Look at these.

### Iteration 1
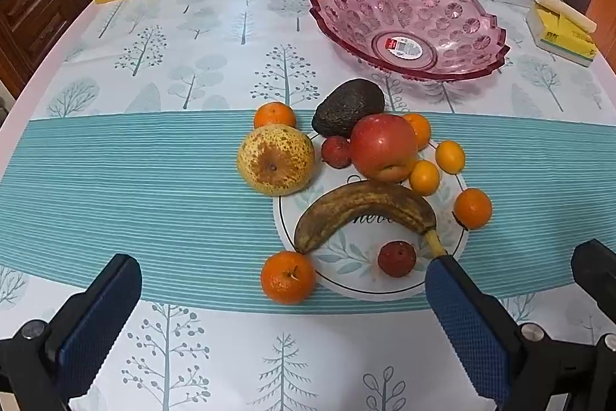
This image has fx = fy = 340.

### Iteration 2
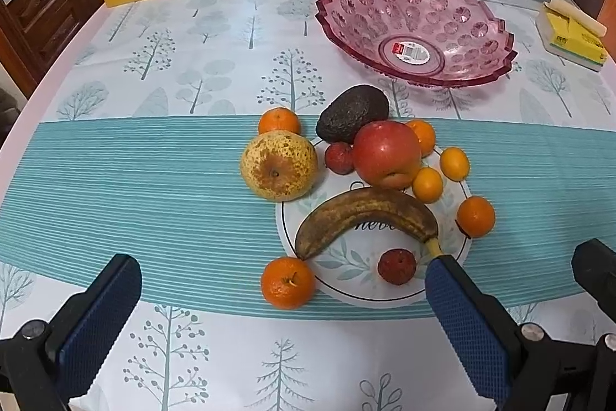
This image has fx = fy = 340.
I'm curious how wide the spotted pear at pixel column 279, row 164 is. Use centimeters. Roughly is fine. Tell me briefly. About 7 cm.
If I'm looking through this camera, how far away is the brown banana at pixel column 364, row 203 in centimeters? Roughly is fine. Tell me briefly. Roughly 29 cm from the viewpoint.
